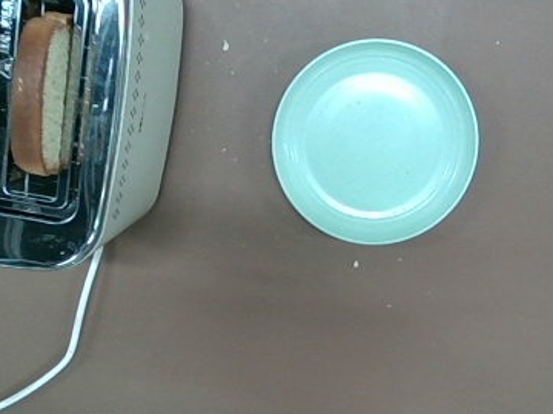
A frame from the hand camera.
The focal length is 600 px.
(1) Width of the mint-green plate greater than 4.6 inches?
[A] No
[B] Yes
Solution: [B] Yes
(2) What distance is the mint-green plate from the camera at?
[A] 23 inches
[B] 44 inches
[C] 84 inches
Solution: [A] 23 inches
